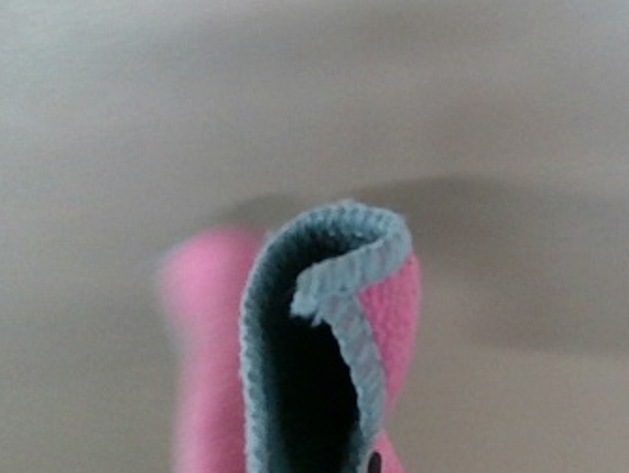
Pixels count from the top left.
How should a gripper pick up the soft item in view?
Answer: Pinch a fold gently
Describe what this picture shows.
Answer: A folded piece of pink fabric with a blue-grey stitched edge is seen up close against a plain greyish background.
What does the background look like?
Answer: It is a plain, blurry greyish-beige surface with a soft shadow on it.
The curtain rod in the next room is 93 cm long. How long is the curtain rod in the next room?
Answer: The curtain rod in the next room is 93 cm long.
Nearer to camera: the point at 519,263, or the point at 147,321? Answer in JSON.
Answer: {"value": "point at 519,263"}
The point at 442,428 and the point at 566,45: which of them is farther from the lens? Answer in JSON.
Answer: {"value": "point at 442,428"}
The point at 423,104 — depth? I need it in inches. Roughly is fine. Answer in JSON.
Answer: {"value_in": 13}
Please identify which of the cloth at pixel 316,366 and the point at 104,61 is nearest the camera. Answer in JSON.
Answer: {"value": "cloth at pixel 316,366"}
